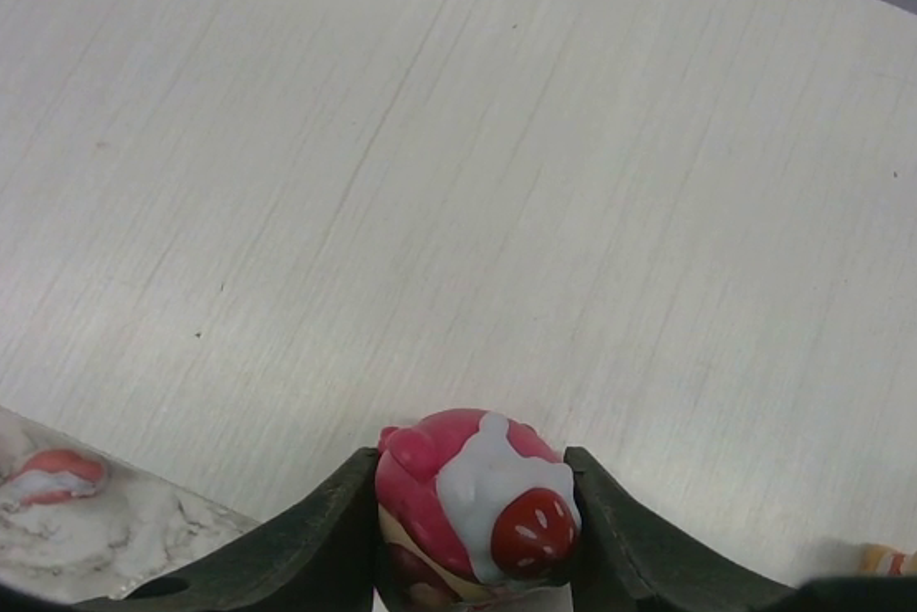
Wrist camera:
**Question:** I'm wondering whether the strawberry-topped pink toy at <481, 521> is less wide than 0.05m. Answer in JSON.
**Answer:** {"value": true}

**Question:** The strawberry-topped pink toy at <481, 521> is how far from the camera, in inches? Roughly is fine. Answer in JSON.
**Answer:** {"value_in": 4}

